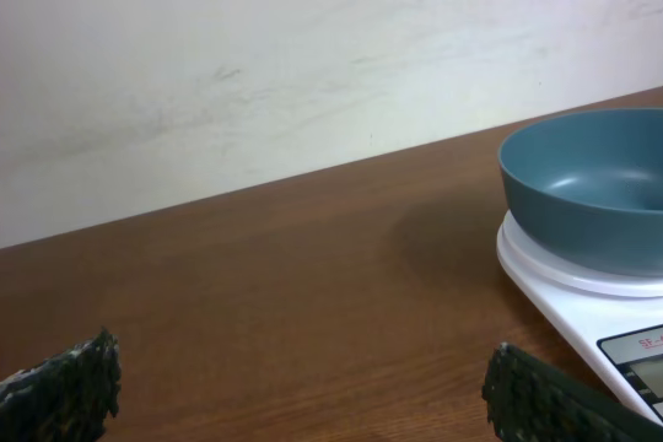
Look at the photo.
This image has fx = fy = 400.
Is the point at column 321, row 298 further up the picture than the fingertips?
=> Yes.
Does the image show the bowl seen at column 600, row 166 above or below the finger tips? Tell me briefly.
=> The bowl seen at column 600, row 166 appears above the finger tips in the image.
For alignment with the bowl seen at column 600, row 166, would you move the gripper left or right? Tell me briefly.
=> From what I can see, right.
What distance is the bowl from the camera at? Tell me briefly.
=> Roughly 13.7 inches from the viewpoint.
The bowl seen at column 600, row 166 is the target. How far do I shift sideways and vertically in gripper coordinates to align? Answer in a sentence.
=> Move the gripper 10.2 inches to the right and 1.5 inches down.
